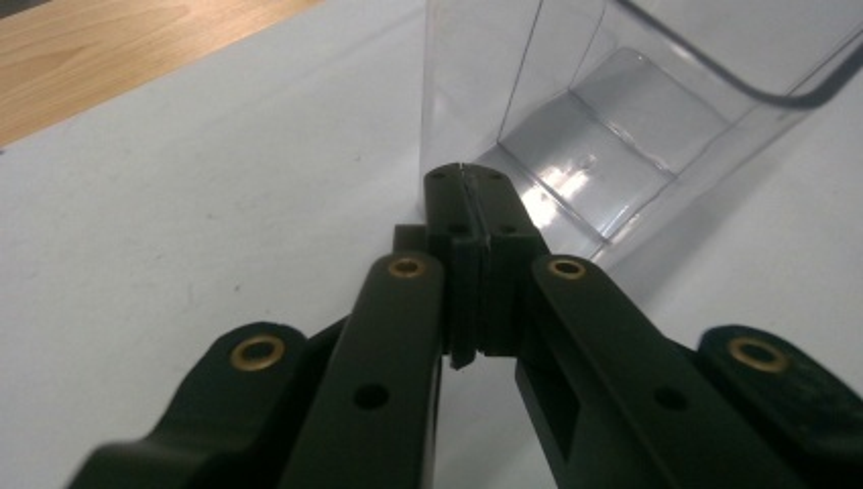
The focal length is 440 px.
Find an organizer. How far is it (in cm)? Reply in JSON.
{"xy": [611, 113], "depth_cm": 17.5}
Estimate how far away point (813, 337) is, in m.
0.141
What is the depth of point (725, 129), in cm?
17.5
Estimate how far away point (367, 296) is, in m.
0.074
